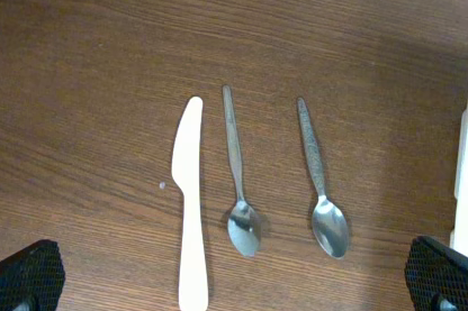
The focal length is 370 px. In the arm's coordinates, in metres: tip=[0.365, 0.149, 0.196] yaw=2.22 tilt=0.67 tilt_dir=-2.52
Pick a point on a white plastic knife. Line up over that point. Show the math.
White plastic knife: at (194, 207)
Spot straight below the gripper: (230, 225)
Offset right in the image ≈ -0.030 m
Offset up in the image ≈ 0.014 m
Image right, in the arm's axes = (cos(yaw), sin(yaw)) = (cos(2.22), sin(2.22)) = (-0.605, 0.797)
Image up, in the arm's axes = (-sin(yaw), cos(yaw)) = (-0.797, -0.605)
Move = offset right · image right + offset up · image up = -0.030 · (-0.605, 0.797) + 0.014 · (-0.797, -0.605) = (0.007, -0.032) m
New position = tip + move = (0.365, 0.149) + (0.007, -0.032) = (0.372, 0.117) m
Distance to move = √(0.007² + (-0.032)²) = 0.033 m
Lined up before moving (within 0.02 m)? 0.033 ≥ 0.02, so no
